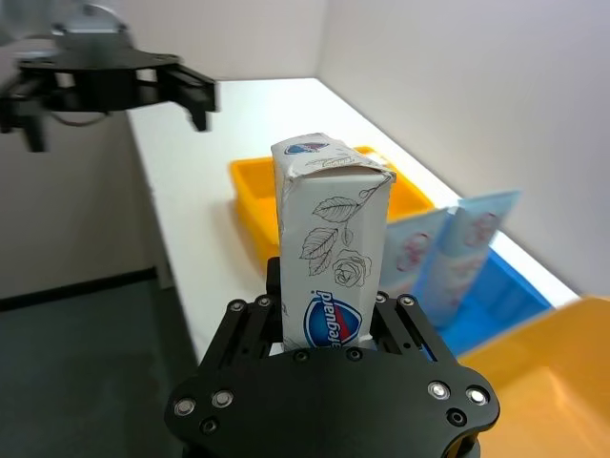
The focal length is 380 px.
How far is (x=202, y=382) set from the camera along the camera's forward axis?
0.115 m

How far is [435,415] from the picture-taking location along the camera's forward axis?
3.94 inches

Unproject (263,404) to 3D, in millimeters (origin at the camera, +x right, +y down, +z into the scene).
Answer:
(-12, 51, 107)

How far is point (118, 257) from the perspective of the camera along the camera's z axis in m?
1.167

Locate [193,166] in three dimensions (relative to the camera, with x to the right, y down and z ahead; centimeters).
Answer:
(-19.6, -10.7, 65.4)

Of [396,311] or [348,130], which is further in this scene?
[348,130]

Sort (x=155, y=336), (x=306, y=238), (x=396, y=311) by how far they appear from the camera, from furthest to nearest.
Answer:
(x=155, y=336)
(x=396, y=311)
(x=306, y=238)

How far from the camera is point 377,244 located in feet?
0.404

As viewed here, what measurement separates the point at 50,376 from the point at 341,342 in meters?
1.148

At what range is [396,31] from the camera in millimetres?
728

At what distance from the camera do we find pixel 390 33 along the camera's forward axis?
0.742 meters

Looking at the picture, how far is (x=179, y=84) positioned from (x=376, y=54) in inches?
26.34

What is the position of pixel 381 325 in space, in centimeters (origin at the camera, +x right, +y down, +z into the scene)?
(2.9, 3.8, 14.4)

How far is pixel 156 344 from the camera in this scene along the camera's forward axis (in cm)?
106.7

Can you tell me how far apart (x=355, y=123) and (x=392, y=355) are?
78.6cm

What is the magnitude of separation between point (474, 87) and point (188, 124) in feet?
1.767

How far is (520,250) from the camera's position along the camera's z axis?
0.569 meters

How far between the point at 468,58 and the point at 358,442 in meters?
0.654

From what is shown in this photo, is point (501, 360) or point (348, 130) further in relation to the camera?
point (348, 130)

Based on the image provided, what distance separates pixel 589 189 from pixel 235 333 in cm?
53.7

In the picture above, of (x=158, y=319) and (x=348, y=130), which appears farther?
(x=158, y=319)

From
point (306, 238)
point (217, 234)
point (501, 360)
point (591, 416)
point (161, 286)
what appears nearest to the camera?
point (306, 238)

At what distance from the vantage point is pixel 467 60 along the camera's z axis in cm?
60.5
